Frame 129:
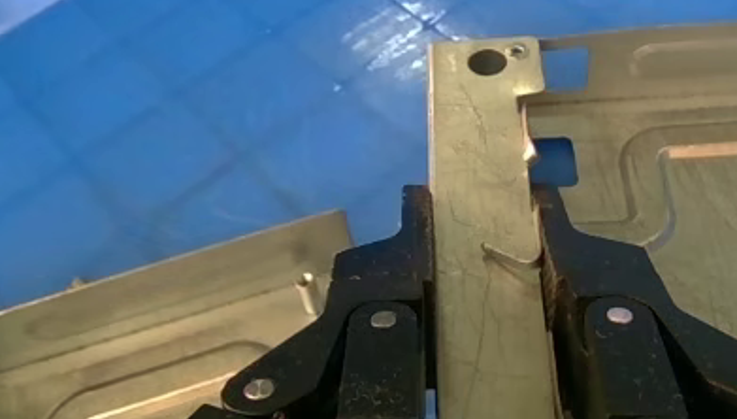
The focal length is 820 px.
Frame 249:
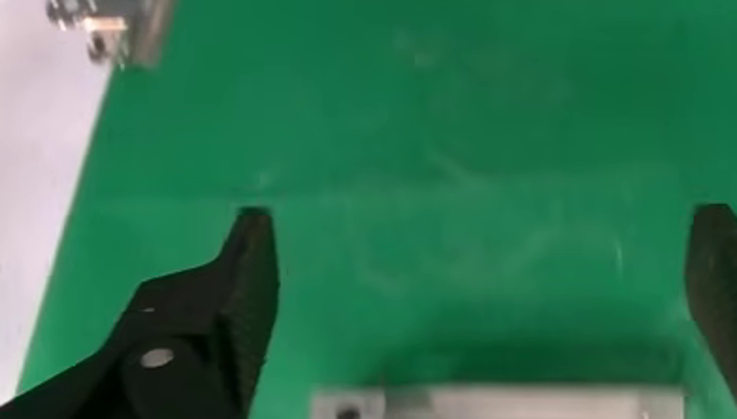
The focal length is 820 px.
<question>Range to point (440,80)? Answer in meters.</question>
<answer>roughly 0.342m</answer>
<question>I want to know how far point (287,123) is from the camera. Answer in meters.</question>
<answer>roughly 0.353m</answer>
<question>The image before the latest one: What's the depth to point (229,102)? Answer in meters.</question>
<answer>roughly 0.296m</answer>
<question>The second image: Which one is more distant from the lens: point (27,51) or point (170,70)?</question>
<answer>point (27,51)</answer>
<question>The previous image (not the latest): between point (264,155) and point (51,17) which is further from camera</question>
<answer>point (51,17)</answer>
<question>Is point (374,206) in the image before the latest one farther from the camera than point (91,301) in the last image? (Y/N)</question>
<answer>N</answer>
